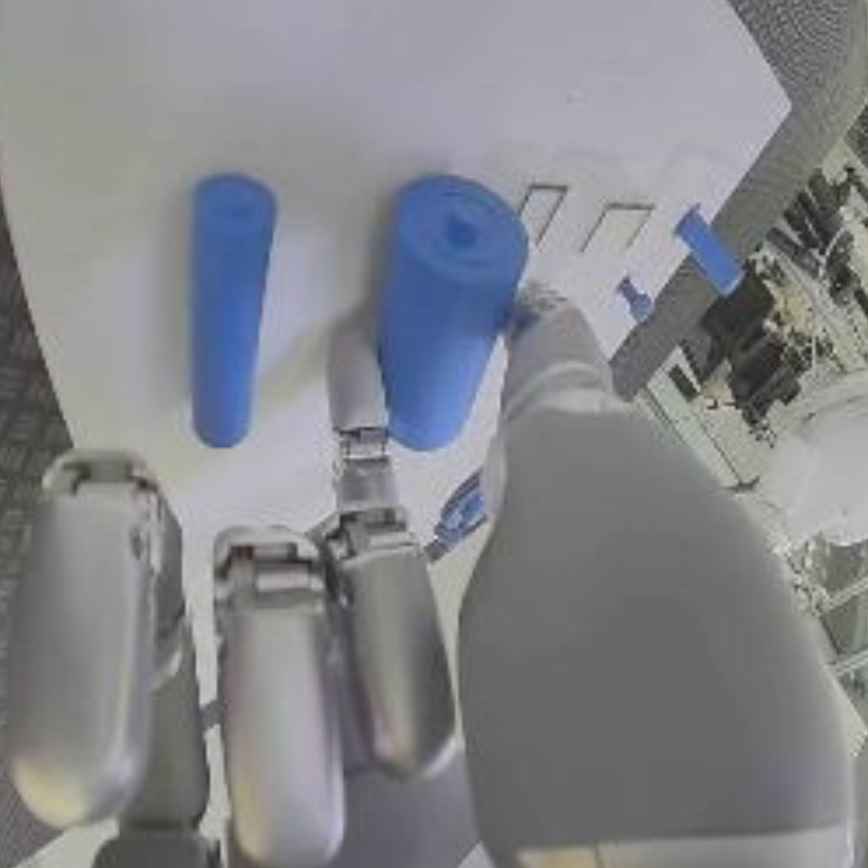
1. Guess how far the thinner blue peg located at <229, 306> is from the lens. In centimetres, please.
About 7.6 centimetres
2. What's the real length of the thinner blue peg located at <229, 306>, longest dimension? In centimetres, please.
About 4.9 centimetres
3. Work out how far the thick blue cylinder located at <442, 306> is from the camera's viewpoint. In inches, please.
About 4.1 inches
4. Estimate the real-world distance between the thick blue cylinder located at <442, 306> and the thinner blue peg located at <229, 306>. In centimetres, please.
About 4.6 centimetres
